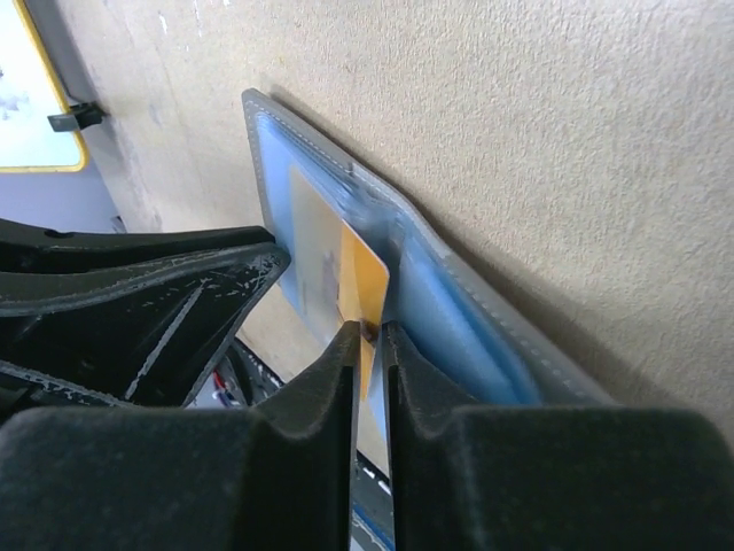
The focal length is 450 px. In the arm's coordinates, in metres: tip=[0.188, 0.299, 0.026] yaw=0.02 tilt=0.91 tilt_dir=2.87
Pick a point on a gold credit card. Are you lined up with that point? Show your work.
Gold credit card: pixel (342, 278)
Where the gripper would land, going straight down: (376, 326)
Error right in the picture ≈ -0.019 m
Error up in the picture ≈ 0.009 m
Picture right, in the arm's axes = (cos(yaw), sin(yaw)) = (cos(0.02), sin(0.02)) = (1.000, 0.020)
Picture up, in the arm's axes = (-sin(yaw), cos(yaw)) = (-0.020, 1.000)
Move = error right × picture right + error up × picture up = -0.019 × (1.000, 0.020) + 0.009 × (-0.020, 1.000) = (-0.019, 0.009) m
Goal = tip + move = (0.188, 0.299) + (-0.019, 0.009) = (0.169, 0.308) m
Distance to move = √((-0.019)² + 0.009²) = 0.021 m
Lined up (within 0.02 m)? 0.021 ≥ 0.02, so no
